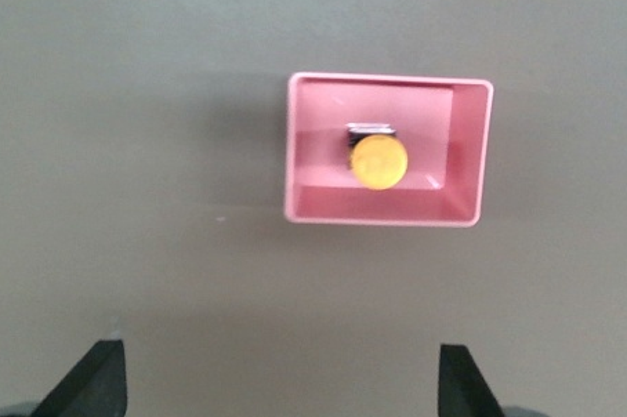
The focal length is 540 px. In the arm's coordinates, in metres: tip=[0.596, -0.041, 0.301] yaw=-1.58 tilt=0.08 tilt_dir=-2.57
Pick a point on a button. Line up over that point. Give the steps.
Button: at (376, 160)
Where the gripper would land: (290, 188)
Error right in the picture ≈ 0.061 m
Error up in the picture ≈ 0.022 m
Picture right, in the arm's axes = (cos(yaw), sin(yaw)) = (cos(-1.58), sin(-1.58)) = (-0.009, -1.000)
Picture up, in the arm's axes = (-sin(yaw), cos(yaw)) = (1.000, -0.009)
Move = error right × picture right + error up × picture up = 0.061 × (-0.009, -1.000) + 0.022 × (1.000, -0.009) = (0.021, -0.061) m
Target = tip + move = (0.596, -0.041) + (0.021, -0.061) = (0.617, -0.102) m
Length of the move = √(0.021² + (-0.061)²) = 0.065 m
Lined up before moving (within 0.02 m)? 0.065 ≥ 0.02, so no
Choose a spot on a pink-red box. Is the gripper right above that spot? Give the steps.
Pink-red box: at (321, 158)
Where the gripper would land: (290, 188)
Error right in the picture ≈ 0.026 m
Error up in the picture ≈ 0.010 m
Picture right, in the arm's axes = (cos(yaw), sin(yaw)) = (cos(-1.58), sin(-1.58)) = (-0.009, -1.000)
Picture up, in the arm's axes = (-sin(yaw), cos(yaw)) = (1.000, -0.009)
Move = error right × picture right + error up × picture up = 0.026 × (-0.009, -1.000) + 0.010 × (1.000, -0.009) = (0.010, -0.026) m
Target = tip + move = (0.596, -0.041) + (0.010, -0.026) = (0.606, -0.067) m
Length of the move = √(0.010² + (-0.026)²) = 0.028 m
Lined up (within 0.02 m)? 0.028 ≥ 0.02, so no
